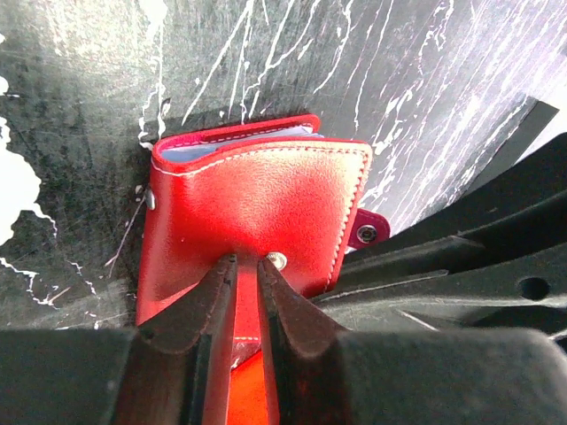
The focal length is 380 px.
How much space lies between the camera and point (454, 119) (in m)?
0.298

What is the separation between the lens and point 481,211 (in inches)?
6.20

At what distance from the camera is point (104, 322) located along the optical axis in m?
0.139

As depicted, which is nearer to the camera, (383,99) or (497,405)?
(497,405)

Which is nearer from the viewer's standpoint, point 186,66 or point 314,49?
point 186,66

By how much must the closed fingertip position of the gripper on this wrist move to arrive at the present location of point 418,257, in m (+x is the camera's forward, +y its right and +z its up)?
(0.007, 0.068, 0.001)

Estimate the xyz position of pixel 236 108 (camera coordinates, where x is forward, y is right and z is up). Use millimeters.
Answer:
(119, -15, 33)

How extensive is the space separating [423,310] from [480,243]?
0.034 meters

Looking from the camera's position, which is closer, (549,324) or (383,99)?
(549,324)

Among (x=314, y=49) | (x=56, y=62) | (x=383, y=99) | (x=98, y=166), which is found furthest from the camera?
(x=383, y=99)

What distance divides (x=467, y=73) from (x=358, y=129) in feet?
0.370

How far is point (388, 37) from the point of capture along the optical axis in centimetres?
15.8

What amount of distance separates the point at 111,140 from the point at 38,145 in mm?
17

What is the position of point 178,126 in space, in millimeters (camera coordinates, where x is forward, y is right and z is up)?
(106, -30, 24)

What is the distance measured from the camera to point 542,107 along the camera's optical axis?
20.23 inches

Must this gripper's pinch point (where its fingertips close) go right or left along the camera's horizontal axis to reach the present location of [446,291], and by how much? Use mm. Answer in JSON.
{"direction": "right", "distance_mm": 74}

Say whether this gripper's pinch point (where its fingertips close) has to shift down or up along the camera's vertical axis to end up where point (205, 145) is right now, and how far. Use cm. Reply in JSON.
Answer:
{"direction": "up", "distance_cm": 3.9}

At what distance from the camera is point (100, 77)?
8.1 cm

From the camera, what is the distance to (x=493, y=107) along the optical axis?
363mm

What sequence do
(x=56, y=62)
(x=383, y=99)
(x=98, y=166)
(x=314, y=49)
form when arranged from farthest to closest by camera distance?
(x=383, y=99) > (x=314, y=49) > (x=98, y=166) > (x=56, y=62)

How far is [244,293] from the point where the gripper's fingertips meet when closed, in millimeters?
12

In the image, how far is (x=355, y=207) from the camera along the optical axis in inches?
5.52

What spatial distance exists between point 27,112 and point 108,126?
0.062 feet

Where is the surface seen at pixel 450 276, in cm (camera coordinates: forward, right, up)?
(14.6, 6.1, -2.4)

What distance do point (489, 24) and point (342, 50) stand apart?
13.7cm

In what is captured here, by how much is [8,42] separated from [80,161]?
0.103ft

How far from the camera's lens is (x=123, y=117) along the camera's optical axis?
92mm
